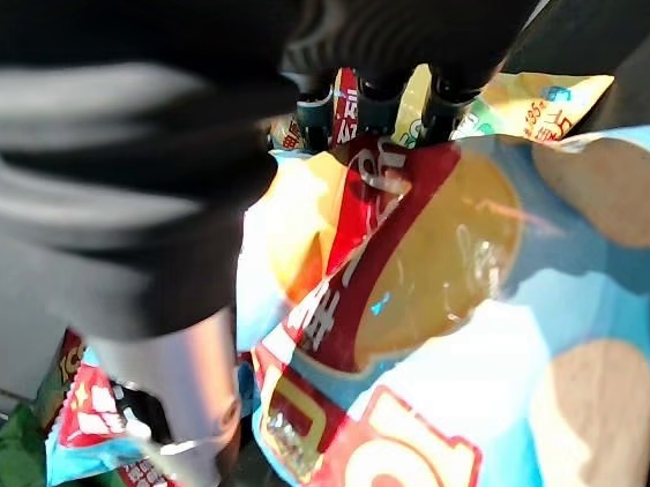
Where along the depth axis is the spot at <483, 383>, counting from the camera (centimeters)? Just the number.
8.5
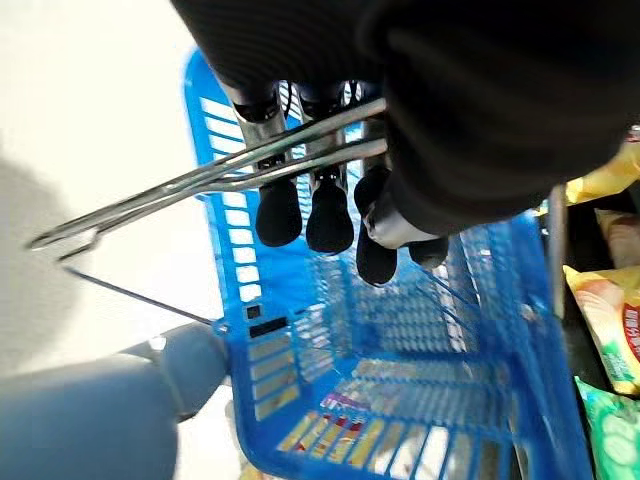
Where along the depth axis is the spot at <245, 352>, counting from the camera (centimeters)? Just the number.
29.8
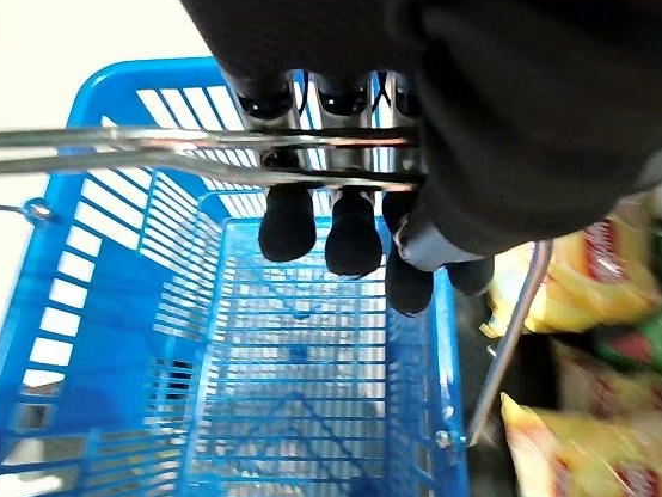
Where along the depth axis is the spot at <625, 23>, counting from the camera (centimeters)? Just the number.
4.1
